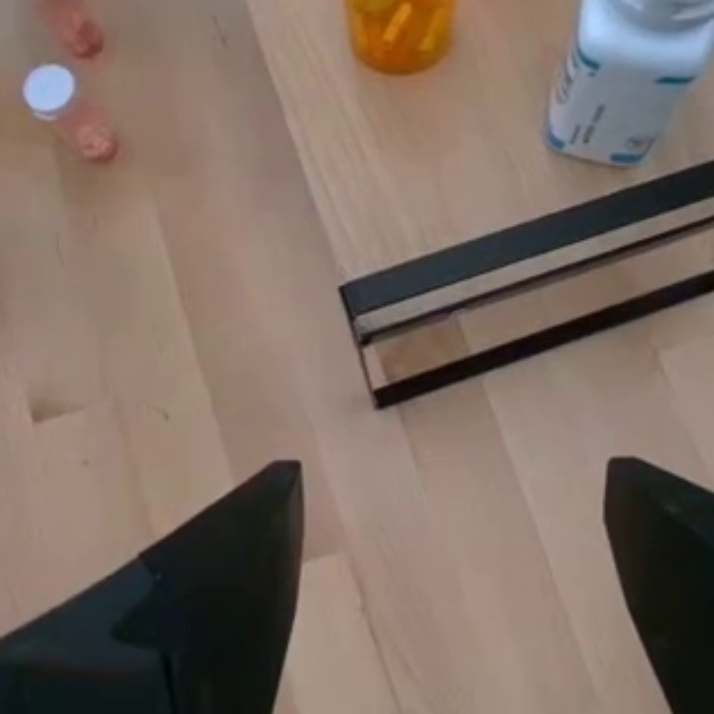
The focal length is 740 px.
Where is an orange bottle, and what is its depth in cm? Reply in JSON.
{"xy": [384, 5], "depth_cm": 23.4}
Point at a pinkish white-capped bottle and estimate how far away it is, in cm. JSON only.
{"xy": [57, 98], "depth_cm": 36.1}
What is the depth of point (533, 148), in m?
0.258
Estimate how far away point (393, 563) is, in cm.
37.2
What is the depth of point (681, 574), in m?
0.085
